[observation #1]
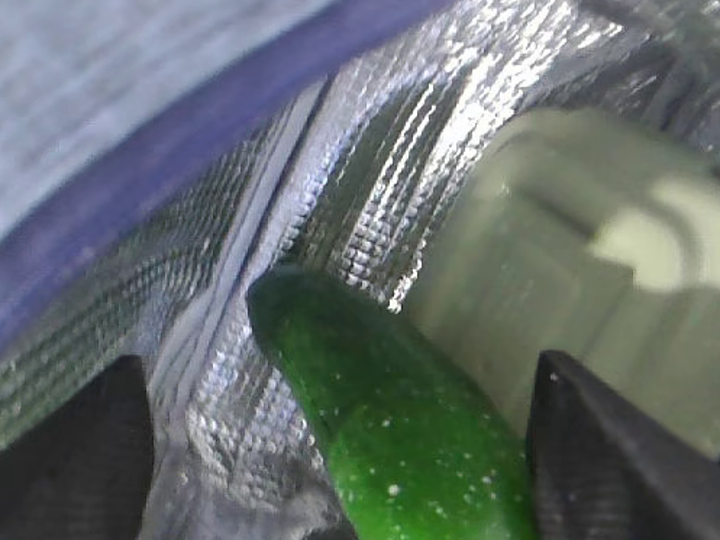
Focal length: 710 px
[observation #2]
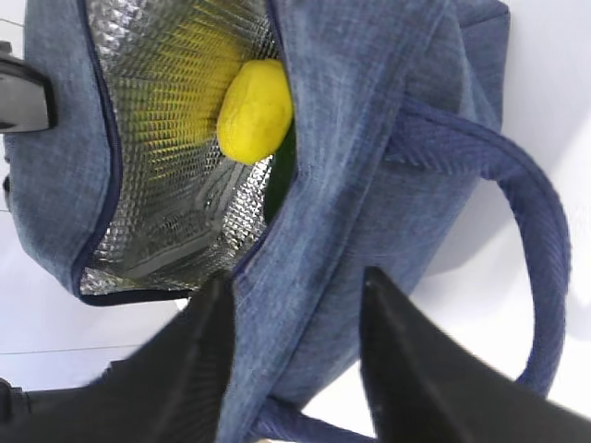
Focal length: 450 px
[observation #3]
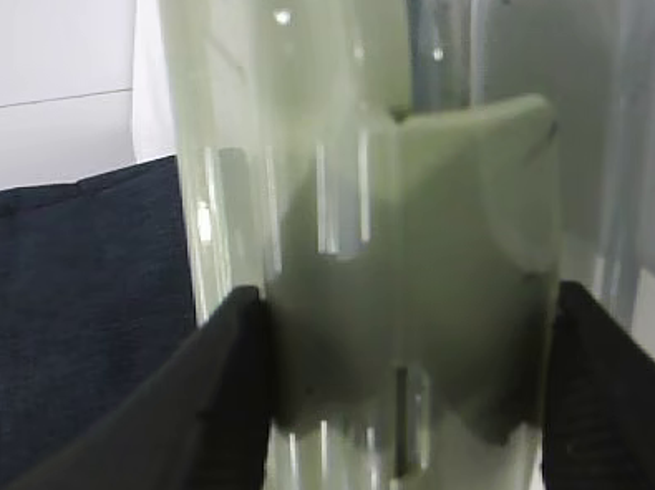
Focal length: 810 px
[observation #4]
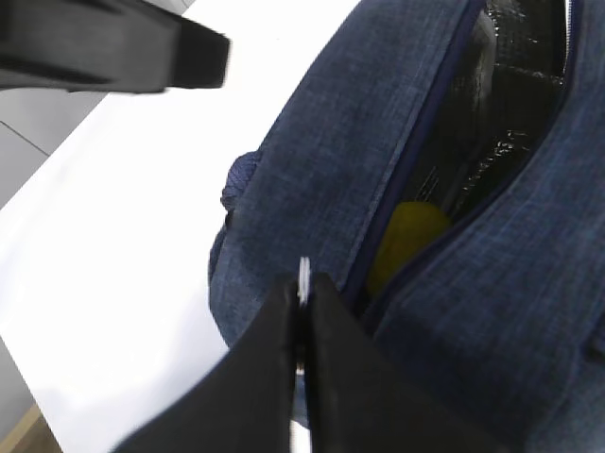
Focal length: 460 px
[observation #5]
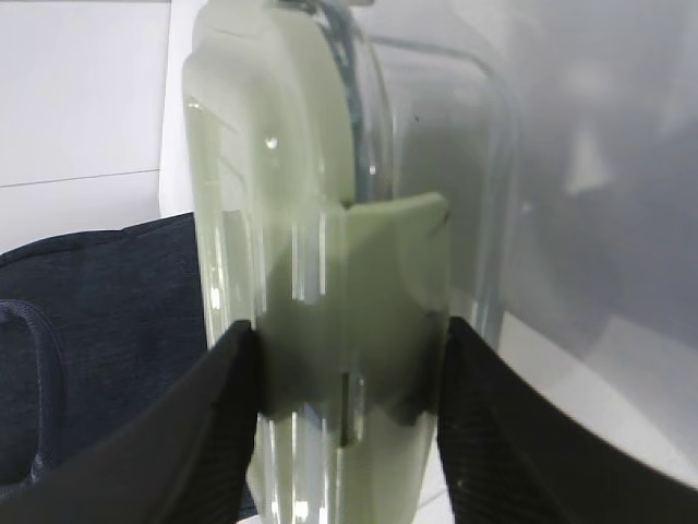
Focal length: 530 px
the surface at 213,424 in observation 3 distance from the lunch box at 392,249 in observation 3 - 2.6 cm
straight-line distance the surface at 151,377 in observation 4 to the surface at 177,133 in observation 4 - 31.5 cm
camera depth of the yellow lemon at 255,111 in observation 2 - 28.3 cm
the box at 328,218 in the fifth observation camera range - 8.5 cm
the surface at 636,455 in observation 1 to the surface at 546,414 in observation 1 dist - 2.4 cm
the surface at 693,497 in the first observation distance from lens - 7.8 cm
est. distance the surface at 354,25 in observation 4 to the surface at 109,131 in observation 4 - 61.6 cm
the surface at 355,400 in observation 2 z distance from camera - 30.9 cm
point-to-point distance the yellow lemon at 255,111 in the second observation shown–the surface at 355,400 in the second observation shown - 20.3 cm
